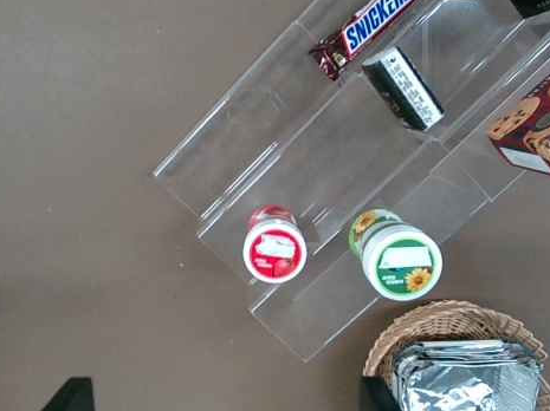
(1) How much farther forward along the gripper's axis is the green gum at (399, 256) than the fingertips?
Solution: roughly 17.8 cm
(2) Say whether the green gum at (399, 256) is left of the gripper.
Solution: no
